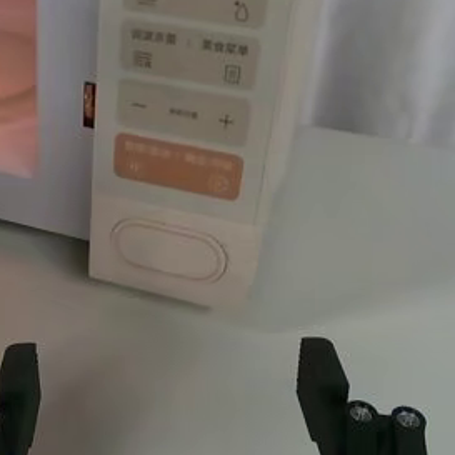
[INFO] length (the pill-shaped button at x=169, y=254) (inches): 2.3
